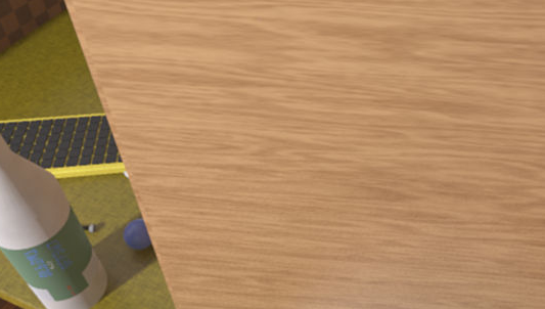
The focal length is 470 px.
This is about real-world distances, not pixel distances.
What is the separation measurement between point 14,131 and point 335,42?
68.9 cm

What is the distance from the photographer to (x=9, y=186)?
0.45 meters

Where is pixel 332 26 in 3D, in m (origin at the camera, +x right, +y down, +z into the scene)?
(0.035, -0.074, 0.270)

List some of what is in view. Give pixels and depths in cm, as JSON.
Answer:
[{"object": "ball", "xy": [137, 234], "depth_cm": 63.3}, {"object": "bottle", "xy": [27, 215], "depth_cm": 46.4}]

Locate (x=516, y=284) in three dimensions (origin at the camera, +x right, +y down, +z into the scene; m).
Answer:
(0.238, 0.126, 0.450)

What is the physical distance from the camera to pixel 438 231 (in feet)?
1.32

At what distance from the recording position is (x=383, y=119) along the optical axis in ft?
1.04

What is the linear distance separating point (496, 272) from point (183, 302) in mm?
339

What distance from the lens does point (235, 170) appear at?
375 mm

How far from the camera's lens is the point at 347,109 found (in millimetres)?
315

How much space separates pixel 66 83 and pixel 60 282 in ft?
1.57

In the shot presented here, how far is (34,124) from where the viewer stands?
31.77 inches

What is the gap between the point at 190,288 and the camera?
0.53m

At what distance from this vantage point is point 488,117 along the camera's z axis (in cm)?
30.4

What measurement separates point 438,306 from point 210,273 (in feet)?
0.80
